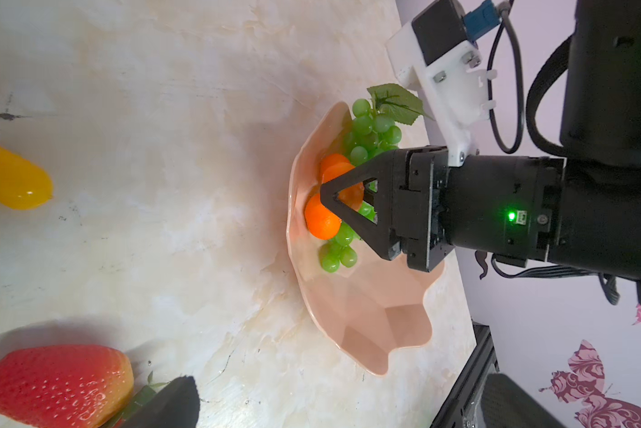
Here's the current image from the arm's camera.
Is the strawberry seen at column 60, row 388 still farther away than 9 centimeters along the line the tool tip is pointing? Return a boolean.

False

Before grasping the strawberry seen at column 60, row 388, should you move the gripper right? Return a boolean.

False

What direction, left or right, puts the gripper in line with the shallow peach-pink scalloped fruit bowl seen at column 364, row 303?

The shallow peach-pink scalloped fruit bowl seen at column 364, row 303 is positioned to the gripper's right.

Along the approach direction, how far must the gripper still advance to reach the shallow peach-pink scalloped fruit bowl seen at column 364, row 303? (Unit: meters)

Depth-wise, along the approach, the shallow peach-pink scalloped fruit bowl seen at column 364, row 303 lies in front of the fingers by 0.206 meters.

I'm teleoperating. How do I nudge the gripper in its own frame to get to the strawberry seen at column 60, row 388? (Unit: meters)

In the end effector's frame, the offset from the fingertips to the strawberry seen at column 60, row 388 is 0.135 meters left, 0.046 meters down and 0.036 meters forward.

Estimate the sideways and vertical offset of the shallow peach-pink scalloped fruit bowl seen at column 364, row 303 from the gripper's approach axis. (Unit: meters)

The alignment correction needed for the shallow peach-pink scalloped fruit bowl seen at column 364, row 303 in the gripper's frame is 0.033 meters right and 0.143 meters down.

